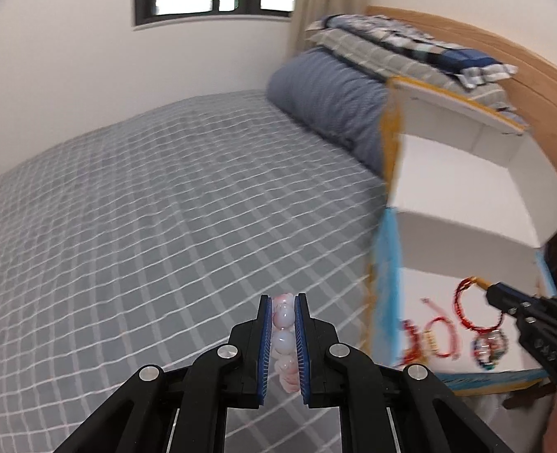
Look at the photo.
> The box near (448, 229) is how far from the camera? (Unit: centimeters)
Depth: 32.3 cm.
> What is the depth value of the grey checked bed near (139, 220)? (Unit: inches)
The camera is 18.9 in from the grey checked bed near (139, 220).
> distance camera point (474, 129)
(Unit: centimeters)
Close to 37.9 cm.
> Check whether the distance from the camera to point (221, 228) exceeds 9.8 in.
Yes
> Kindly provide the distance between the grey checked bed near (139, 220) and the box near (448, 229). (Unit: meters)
0.575 m
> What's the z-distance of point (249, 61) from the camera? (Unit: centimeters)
Its depth is about 97.1 cm.
